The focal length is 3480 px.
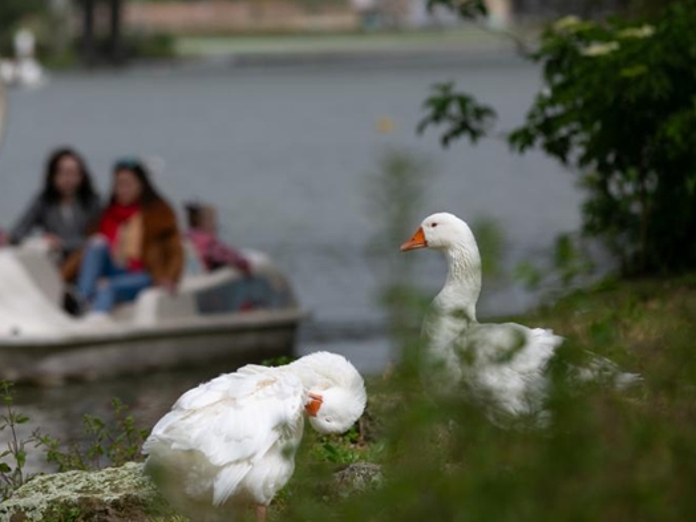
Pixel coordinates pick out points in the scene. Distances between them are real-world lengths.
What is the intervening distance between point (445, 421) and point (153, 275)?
55.3 feet

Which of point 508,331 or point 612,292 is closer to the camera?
point 508,331

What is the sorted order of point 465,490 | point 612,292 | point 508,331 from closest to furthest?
point 465,490
point 508,331
point 612,292

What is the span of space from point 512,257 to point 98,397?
56.0ft

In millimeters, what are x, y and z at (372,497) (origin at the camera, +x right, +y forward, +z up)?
(51, 7186, -489)

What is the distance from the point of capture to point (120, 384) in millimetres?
24115

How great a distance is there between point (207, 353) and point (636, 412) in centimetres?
1761

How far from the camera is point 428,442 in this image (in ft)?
27.3

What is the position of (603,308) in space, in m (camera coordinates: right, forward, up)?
(1.31, 17.79, -0.24)

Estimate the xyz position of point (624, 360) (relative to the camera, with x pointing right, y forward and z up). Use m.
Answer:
(1.05, 13.24, -0.38)

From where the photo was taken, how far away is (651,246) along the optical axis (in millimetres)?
21665

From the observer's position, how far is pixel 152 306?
24.4 meters

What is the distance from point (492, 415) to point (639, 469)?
7.73 ft

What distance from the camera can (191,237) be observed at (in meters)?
25.9

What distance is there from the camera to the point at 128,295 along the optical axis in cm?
2453

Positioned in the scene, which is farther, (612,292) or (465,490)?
(612,292)

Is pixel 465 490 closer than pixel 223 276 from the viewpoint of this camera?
Yes

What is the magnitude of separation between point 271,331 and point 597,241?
16.1 ft

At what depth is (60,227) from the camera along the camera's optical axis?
25.0 metres

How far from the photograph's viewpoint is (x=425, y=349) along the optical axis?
800 cm

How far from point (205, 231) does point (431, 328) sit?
16427 mm

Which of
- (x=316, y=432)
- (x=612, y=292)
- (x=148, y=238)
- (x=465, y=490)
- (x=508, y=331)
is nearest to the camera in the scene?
(x=465, y=490)

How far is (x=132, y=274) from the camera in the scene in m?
24.4
